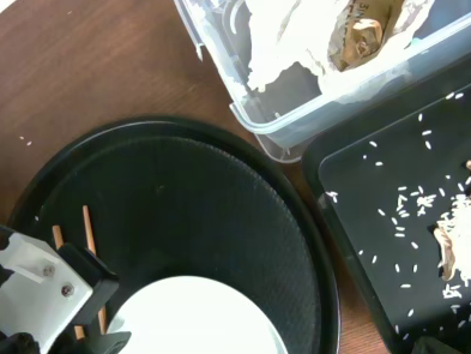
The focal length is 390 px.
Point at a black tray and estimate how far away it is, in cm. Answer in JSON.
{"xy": [199, 213], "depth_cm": 36.8}
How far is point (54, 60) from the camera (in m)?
0.444
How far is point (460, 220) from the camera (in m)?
0.296
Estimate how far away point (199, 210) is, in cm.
36.9
